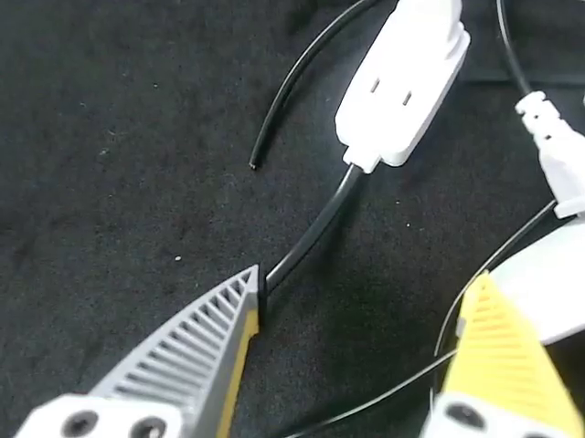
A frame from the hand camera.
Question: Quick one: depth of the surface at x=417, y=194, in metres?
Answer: ~0.154 metres.

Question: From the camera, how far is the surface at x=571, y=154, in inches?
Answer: ~4.9 inches.

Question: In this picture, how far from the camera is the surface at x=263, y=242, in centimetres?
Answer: ~16.2 centimetres.

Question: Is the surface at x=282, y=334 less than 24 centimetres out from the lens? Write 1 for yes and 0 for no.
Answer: 1

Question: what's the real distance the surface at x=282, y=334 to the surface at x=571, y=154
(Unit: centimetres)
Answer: ~11.0 centimetres.

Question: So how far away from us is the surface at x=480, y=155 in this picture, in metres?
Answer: ~0.152 metres.

